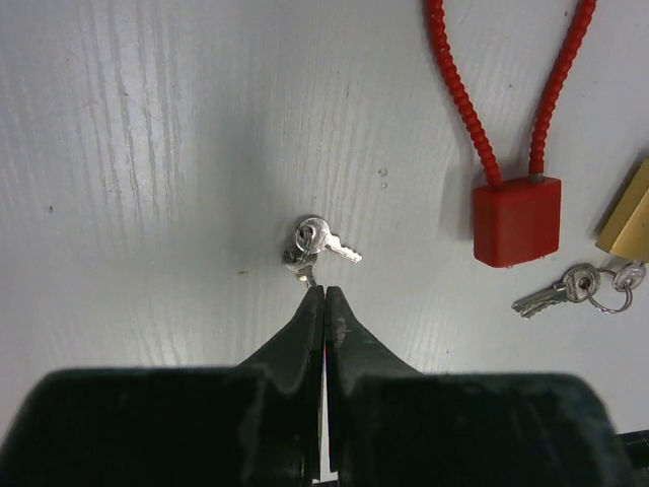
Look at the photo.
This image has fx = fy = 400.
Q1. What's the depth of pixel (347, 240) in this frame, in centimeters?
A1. 16.3 cm

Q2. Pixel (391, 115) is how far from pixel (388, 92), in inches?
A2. 0.3 in

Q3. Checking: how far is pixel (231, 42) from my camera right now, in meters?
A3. 0.122 m

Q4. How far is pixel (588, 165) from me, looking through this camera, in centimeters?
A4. 17.2 cm

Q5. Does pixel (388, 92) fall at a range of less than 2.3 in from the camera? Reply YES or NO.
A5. NO

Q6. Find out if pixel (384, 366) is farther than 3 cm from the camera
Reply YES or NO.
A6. YES

